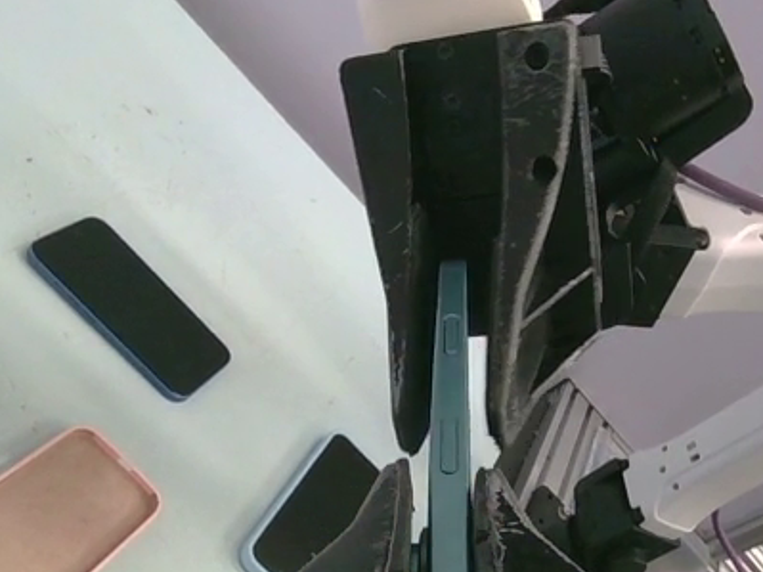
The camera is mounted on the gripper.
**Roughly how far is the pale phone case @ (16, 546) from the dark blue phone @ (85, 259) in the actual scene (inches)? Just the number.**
8.5

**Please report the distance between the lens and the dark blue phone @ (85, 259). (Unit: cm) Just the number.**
52.8

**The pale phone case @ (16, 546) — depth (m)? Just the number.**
0.403

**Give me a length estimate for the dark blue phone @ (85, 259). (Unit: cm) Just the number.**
14.6

